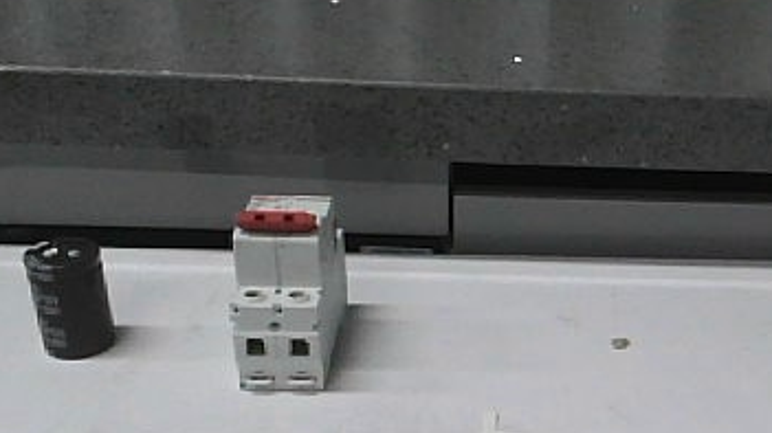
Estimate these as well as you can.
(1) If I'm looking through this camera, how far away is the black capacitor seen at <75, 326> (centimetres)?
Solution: About 46.6 centimetres.
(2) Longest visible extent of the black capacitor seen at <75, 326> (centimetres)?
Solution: 5.1 centimetres end to end.
